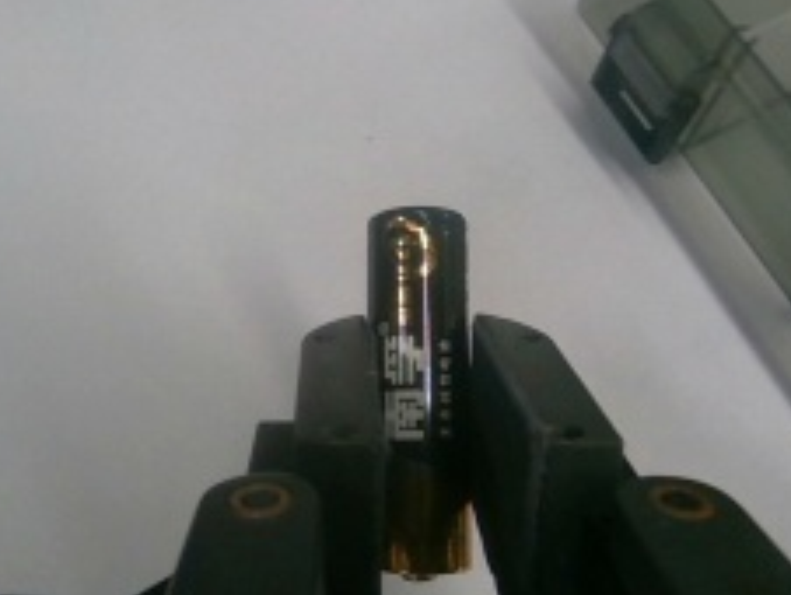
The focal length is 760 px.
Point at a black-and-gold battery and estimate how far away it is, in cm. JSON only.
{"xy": [418, 250], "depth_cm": 9.5}
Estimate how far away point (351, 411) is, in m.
0.076
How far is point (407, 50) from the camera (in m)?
0.200
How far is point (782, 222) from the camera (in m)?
0.160
